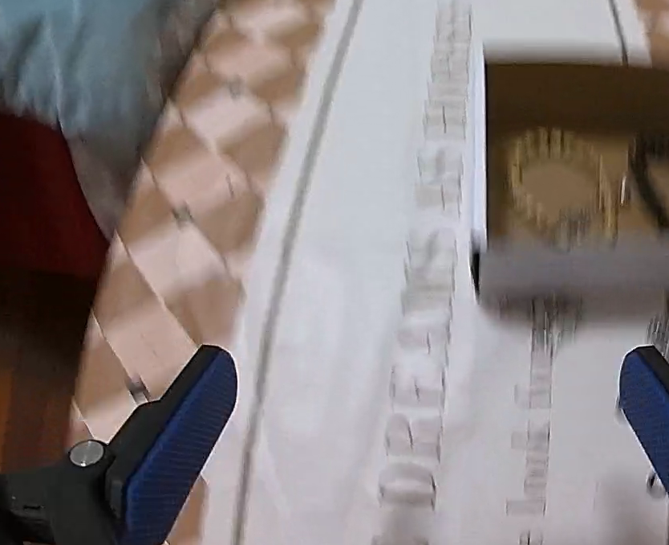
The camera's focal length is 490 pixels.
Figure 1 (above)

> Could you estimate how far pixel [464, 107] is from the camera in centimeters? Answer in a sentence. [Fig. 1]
Pixel [464, 107] sits about 31.6 cm away.
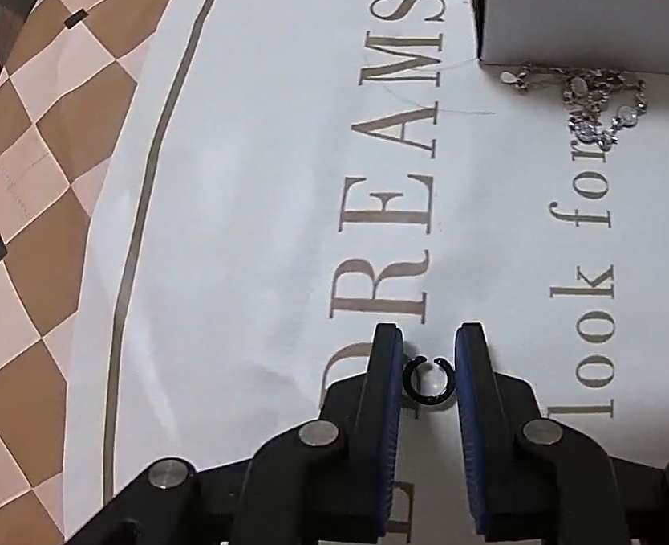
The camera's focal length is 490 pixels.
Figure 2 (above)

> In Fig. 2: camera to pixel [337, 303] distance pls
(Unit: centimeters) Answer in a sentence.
It's roughly 14.4 cm from the lens.
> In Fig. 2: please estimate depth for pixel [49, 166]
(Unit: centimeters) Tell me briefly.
Maybe 18.5 cm.
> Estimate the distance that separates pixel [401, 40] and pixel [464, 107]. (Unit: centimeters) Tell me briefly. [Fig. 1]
approx 9.0 cm
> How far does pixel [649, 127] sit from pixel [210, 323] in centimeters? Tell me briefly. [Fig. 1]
Roughly 30.8 cm in a straight line.
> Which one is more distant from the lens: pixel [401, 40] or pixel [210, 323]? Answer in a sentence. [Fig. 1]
That's pixel [401, 40].
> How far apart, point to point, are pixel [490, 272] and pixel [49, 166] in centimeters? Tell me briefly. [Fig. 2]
Roughly 18.2 cm.
